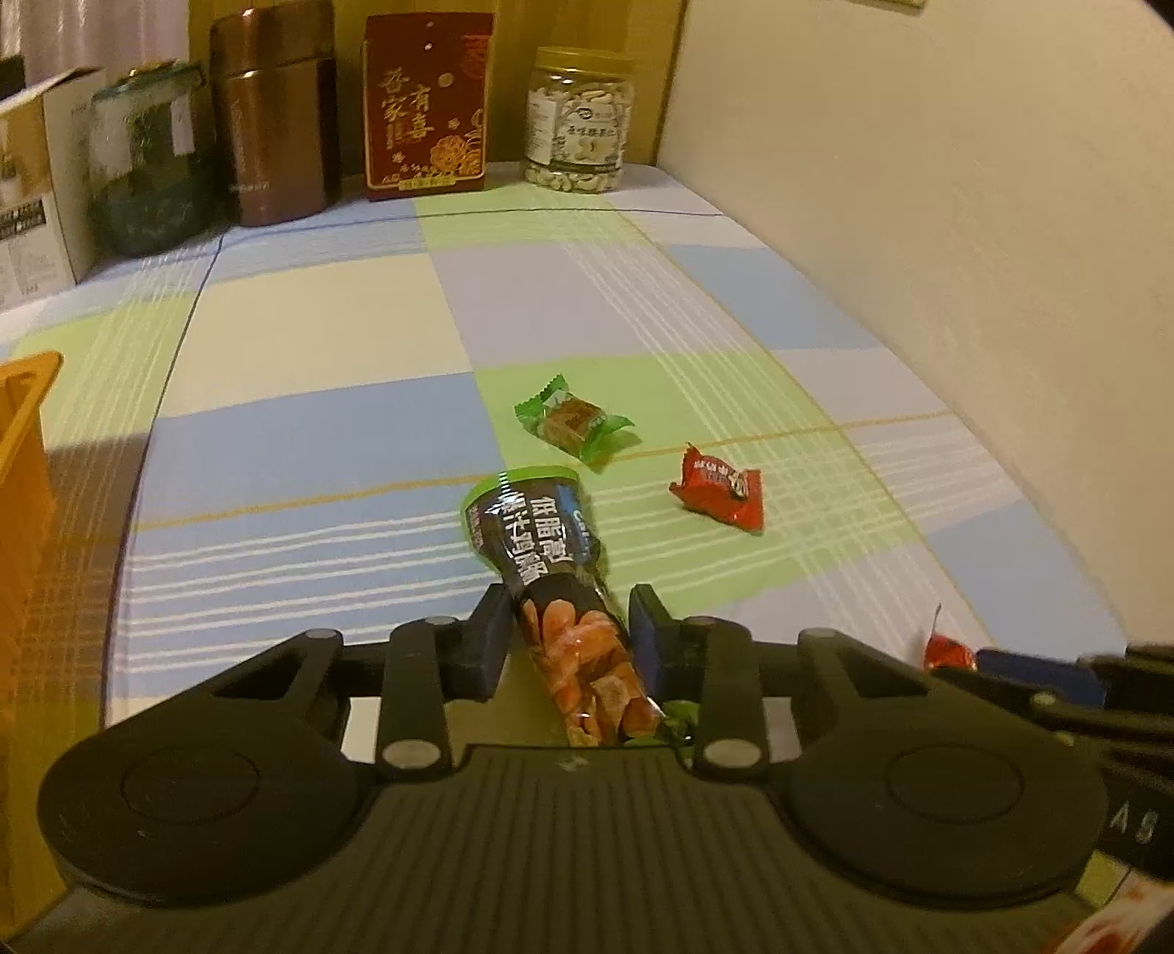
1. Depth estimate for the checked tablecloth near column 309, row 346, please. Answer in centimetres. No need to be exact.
Looks like 27 cm.
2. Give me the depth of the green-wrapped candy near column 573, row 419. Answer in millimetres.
It's about 229 mm away.
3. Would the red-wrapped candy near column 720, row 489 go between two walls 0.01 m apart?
no
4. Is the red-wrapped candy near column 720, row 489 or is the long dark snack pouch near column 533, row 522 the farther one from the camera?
Probably the red-wrapped candy.
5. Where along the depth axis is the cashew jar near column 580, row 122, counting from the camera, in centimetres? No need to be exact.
42 cm, roughly.
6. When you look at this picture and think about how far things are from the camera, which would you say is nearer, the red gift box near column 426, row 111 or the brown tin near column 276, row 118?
The brown tin, I think.
